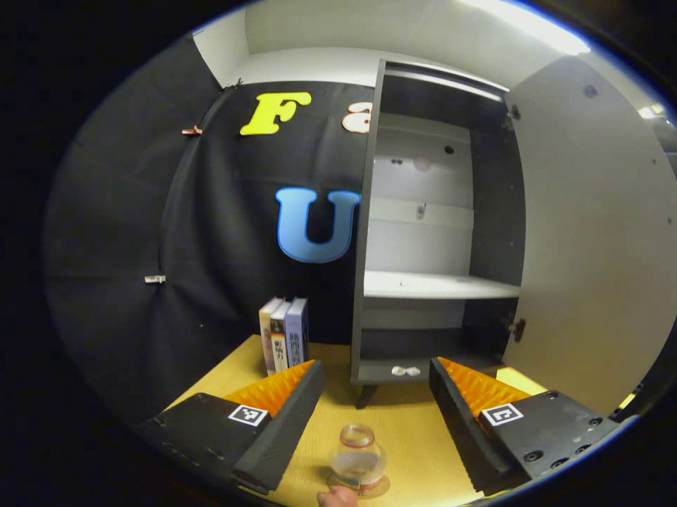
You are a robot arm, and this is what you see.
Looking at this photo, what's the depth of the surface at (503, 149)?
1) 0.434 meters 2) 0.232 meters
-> 1
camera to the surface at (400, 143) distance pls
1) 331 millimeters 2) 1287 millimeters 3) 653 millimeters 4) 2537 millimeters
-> 3
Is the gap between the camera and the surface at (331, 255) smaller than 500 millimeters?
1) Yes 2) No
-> 2
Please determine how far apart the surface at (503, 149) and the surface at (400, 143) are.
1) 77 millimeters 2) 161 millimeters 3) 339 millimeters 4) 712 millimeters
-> 3
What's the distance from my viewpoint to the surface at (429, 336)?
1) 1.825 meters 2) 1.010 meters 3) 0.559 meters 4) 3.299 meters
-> 3
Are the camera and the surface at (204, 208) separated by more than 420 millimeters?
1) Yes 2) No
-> 1
